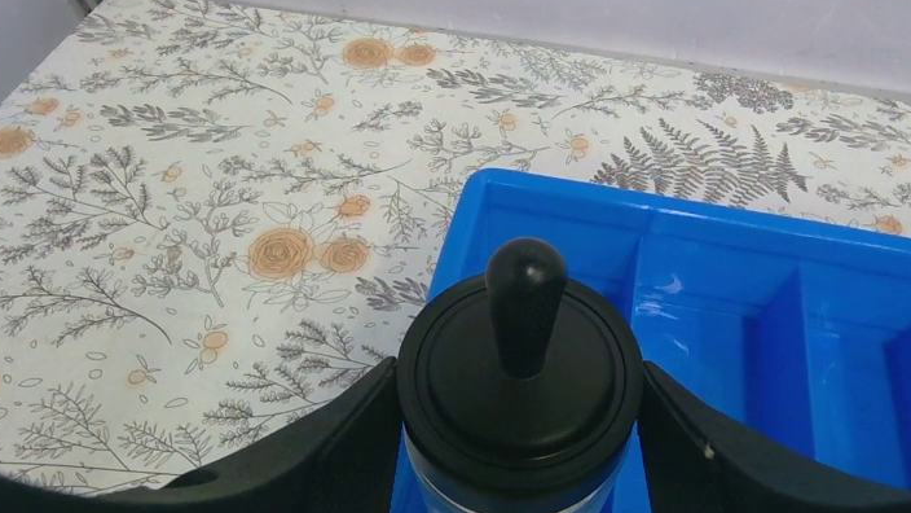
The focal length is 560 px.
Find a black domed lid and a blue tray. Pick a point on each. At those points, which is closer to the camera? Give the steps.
Black domed lid: at (519, 354), depth: about 12.1 cm
Blue tray: at (881, 345), depth: about 32.7 cm
Comparison: 12.1 < 32.7
Closer: black domed lid
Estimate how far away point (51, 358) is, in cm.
30.3
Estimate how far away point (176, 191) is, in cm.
36.8
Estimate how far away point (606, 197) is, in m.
0.273
